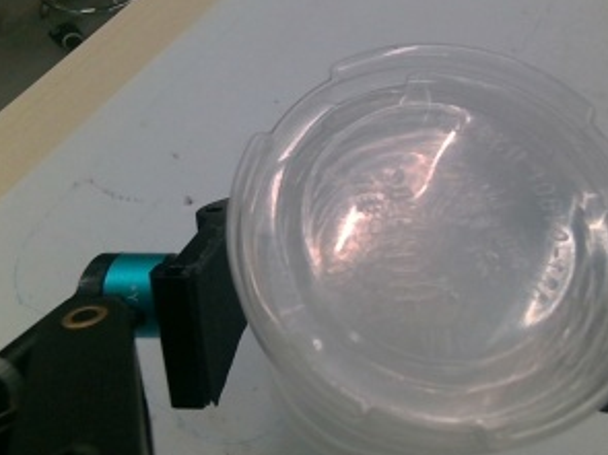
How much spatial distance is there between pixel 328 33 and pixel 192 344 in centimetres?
27.7

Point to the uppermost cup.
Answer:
(440, 246)

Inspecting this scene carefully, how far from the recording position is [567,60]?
283 millimetres

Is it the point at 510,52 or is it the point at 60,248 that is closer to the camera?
the point at 60,248

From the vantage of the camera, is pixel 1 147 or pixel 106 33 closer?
pixel 1 147

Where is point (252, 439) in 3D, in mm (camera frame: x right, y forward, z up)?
(-24, 215, -100)

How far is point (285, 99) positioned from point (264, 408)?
0.18 metres

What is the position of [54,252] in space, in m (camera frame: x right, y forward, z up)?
(-0.138, 0.262, -0.014)

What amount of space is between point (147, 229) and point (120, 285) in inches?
7.30

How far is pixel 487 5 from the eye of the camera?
1.011 feet

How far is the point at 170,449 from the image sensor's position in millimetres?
217

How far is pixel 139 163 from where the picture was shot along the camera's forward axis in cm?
28.0

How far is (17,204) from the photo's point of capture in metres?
0.28

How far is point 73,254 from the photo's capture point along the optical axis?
10.26 inches

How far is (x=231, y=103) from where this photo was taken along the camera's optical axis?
0.29m

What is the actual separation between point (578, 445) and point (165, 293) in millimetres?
213

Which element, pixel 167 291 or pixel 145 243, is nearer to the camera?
pixel 167 291

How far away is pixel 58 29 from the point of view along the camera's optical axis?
1.14 meters
